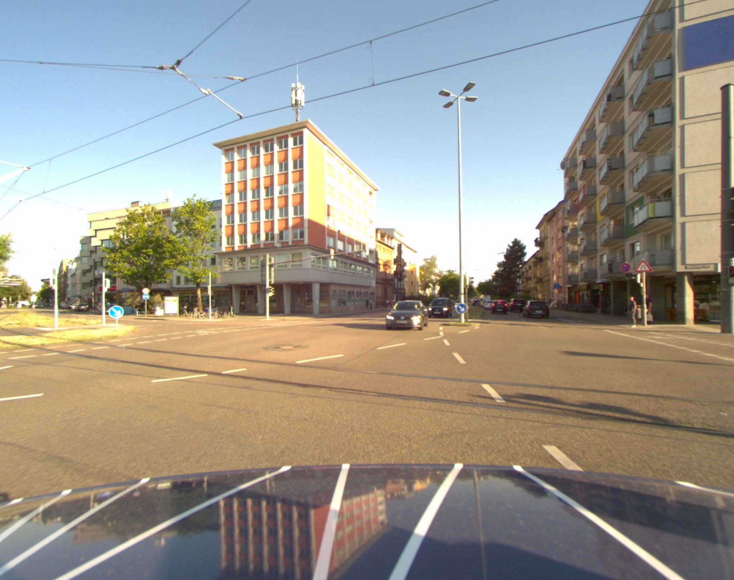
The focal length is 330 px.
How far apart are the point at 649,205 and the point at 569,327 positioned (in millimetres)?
9262

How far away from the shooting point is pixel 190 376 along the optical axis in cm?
710

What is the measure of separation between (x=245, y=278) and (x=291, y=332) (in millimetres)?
28219

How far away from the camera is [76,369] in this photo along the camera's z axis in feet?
25.1

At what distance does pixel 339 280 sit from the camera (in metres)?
46.5

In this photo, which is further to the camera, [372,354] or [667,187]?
[667,187]

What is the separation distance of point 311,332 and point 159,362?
805cm

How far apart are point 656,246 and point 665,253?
3.65m

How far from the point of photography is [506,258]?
8164cm

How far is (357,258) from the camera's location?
169 feet

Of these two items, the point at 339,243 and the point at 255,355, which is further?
the point at 339,243

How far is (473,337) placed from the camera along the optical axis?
13.7 m

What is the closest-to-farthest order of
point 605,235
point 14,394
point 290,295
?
1. point 14,394
2. point 605,235
3. point 290,295

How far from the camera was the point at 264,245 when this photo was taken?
41066mm

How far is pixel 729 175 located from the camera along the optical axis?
20.0 metres

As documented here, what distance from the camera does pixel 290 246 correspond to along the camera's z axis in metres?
39.6

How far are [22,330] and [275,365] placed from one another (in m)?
20.2

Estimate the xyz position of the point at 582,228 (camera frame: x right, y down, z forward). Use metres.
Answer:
(23.02, -6.60, 38.01)

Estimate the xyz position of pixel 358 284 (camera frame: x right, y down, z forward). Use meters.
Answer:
(-1.72, -0.81, 54.79)

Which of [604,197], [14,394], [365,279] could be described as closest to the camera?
[14,394]

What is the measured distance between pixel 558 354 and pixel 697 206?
18.2 m

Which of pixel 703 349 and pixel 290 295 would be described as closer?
pixel 703 349

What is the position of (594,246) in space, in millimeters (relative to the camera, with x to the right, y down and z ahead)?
(22504, -4308, 35083)
